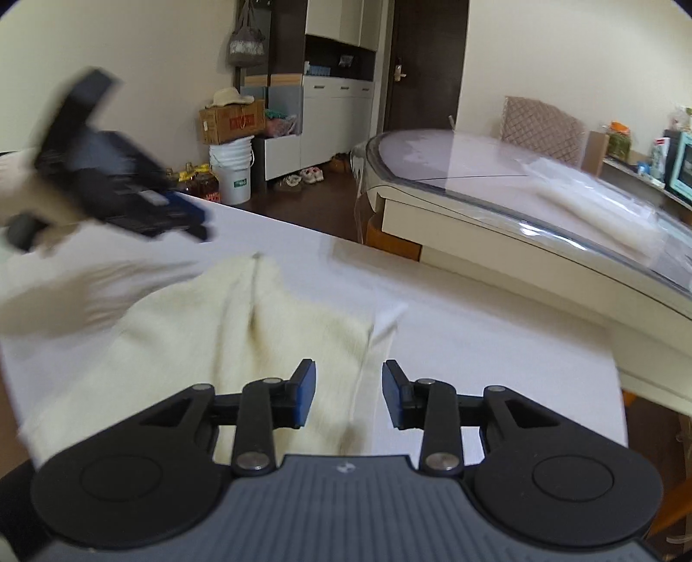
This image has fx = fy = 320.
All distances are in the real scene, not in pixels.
Measure the straight-line distance from point [274, 343] to point [446, 204]. Reply in plain English.
A string stretched from point [274, 343] to point [446, 204] would measure 0.203 metres.
Range to point [171, 70]? Reply in plain English.
The distance between the lens and point [171, 70] is 1.392 metres.
Is point [274, 343] located more distant from the camera compared to point [164, 257]?
No
I'm trying to figure out how much farther back point [80, 276] is than point [139, 174]. Any idea? Reply in plain English.
Subtracting the depth of point [139, 174] from that of point [80, 276] gives 0.053 metres.
Estimate the distance from the camera to point [370, 54]. Reply in plain English.
Along the camera's viewing axis, point [370, 54] is 2.617 metres out.
camera to point [446, 204] distance pls
Reply in plain English.
Measured from the camera, point [446, 204] is 0.292 metres away.
